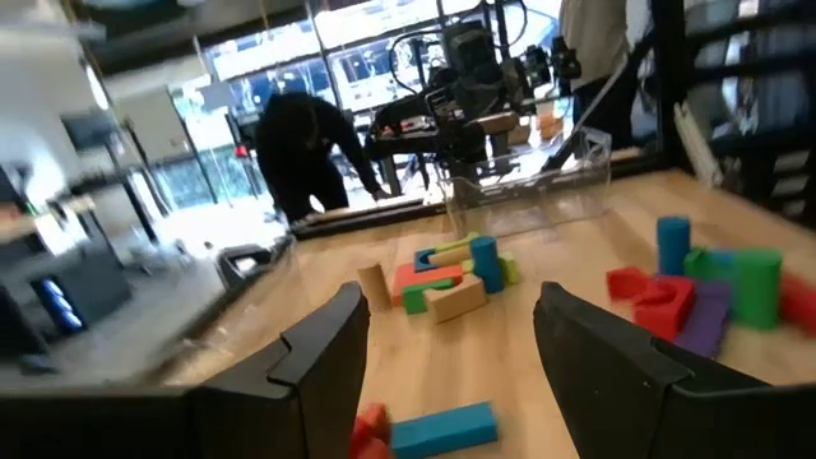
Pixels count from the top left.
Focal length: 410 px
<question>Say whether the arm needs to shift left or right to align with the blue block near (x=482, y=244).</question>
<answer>right</answer>
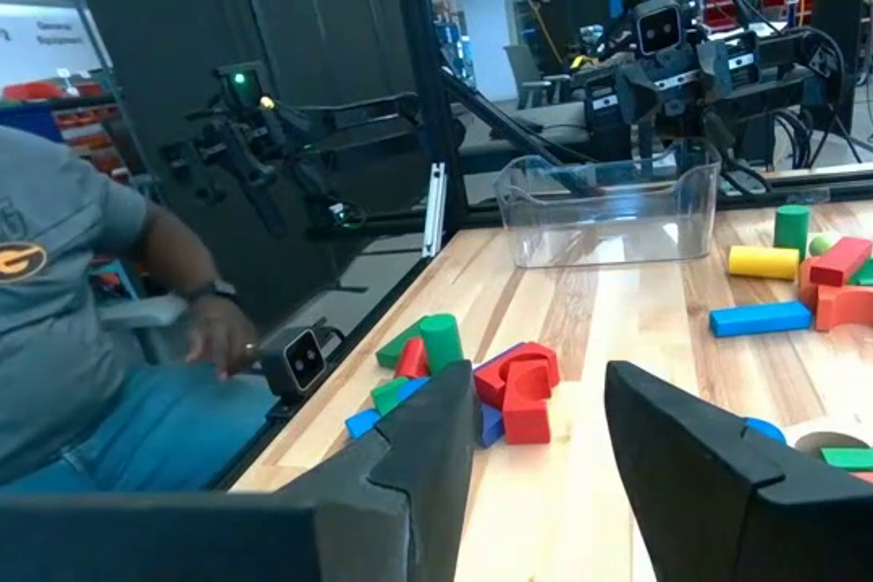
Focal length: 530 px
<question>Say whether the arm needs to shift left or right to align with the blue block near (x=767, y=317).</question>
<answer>right</answer>
